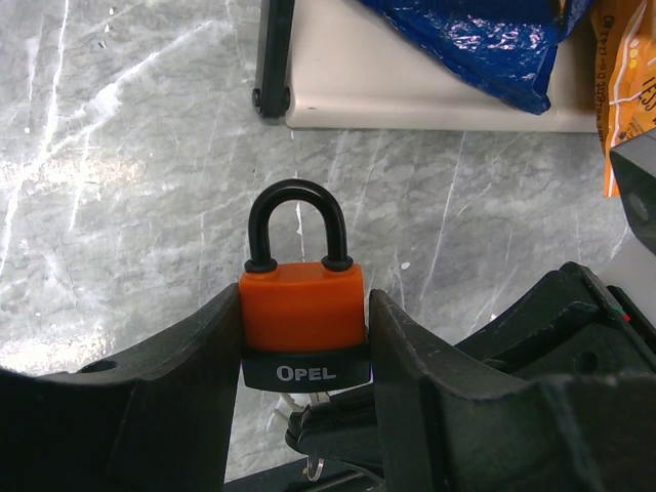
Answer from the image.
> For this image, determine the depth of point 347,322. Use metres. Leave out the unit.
0.133
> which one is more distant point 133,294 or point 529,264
point 529,264
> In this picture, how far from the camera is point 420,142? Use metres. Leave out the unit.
0.320
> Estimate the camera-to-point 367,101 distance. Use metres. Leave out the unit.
0.270
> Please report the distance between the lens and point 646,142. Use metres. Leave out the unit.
0.121
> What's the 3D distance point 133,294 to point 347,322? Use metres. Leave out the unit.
0.173
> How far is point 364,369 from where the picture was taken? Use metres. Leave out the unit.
0.136
